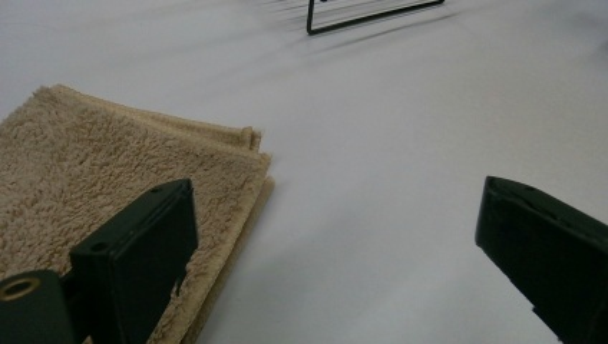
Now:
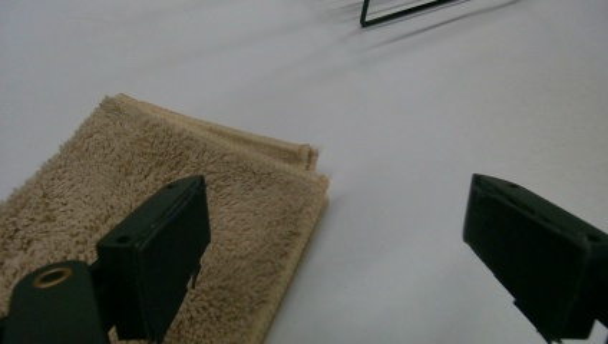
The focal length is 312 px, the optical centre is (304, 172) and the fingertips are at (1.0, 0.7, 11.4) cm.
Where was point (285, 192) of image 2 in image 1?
[227, 171]
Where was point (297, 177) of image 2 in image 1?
[239, 156]
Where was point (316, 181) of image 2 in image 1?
[257, 158]
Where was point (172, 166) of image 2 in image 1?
[111, 152]
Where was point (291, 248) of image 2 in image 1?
[232, 223]
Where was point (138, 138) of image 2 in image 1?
[74, 125]
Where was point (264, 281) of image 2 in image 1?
[203, 255]
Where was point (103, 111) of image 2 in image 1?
[38, 100]
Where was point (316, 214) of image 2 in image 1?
[257, 190]
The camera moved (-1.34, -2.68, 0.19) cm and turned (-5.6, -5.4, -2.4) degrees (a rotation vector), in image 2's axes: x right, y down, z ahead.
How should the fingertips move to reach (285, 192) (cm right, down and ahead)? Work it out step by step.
In image 1: (227, 171)
Lens distortion: small
With the camera's turn undone = (227, 171) rotated by (5.6, 5.4, 2.4) degrees = (258, 138)
Parallax in y = 138 - 192 = -54 px
Pixels from centre = 138 - 172 = -34 px
Depth = (focal length * move down - pixels from centre * move ahead) / parallax = (312 * (-2.68) - (-34) * 0.19) / (-54) = (-836.16 - (-6.46)) / (-54) = -829.7 / (-54) = 15.4 cm
Right of the camera = (x - centre x) * depth / focal length = (285 - 304) * 15.4 / 312 = -0.9 cm
Down from the camera = (y - centre y) * depth / focal length = (192 - 172) * 15.4 / 312 = 1.0 cm
From the fingertips = (right, down, depth) - fingertips = (-0.9, 1.0, 15.4) - (1.0, 0.7, 11.4) = (-1.9, 0.3, 4.0) cm
Would closing now pinch that exact spot? no
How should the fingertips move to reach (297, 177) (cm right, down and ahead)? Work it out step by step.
In image 1: (239, 156)
Lens distortion: small
With the camera's turn undone = (239, 156) rotated by (5.6, 5.4, 2.4) degrees = (270, 124)
Parallax in y = 124 - 177 = -53 px
Pixels from centre = 124 - 172 = -48 px
Depth = (focal length * move down - pixels from centre * move ahead) / parallax = (312 * (-2.68) - (-48) * 0.19) / (-53) = (-836.16 - (-9.12)) / (-53) = -827.04 / (-53) = 15.6 cm
Right of the camera = (x - centre x) * depth / focal length = (297 - 304) * 15.6 / 312 = -0.4 cm
Down from the camera = (y - centre y) * depth / focal length = (177 - 172) * 15.6 / 312 = 0.2 cm
From the fingertips = (right, down, depth) - fingertips = (-0.4, 0.2, 15.6) - (1.0, 0.7, 11.4) = (-1.4, -0.5, 4.2) cm
Would closing now pinch that exact spot? no
